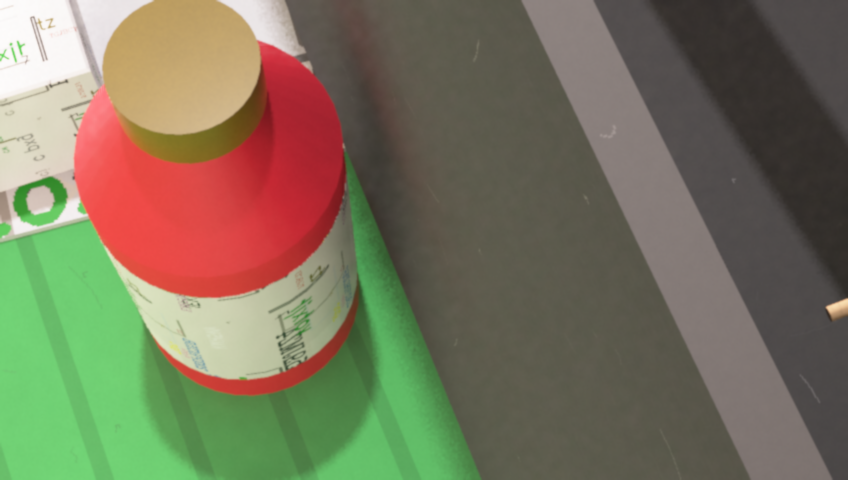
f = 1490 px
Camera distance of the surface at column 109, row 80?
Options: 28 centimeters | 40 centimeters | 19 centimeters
28 centimeters
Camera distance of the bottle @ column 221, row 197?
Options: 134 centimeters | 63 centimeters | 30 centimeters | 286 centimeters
30 centimeters
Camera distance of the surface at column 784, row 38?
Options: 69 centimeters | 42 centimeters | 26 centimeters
42 centimeters
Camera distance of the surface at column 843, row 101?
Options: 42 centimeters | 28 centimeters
42 centimeters
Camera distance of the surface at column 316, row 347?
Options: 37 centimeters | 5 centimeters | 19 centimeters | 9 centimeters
37 centimeters
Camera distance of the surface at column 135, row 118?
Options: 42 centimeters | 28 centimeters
28 centimeters
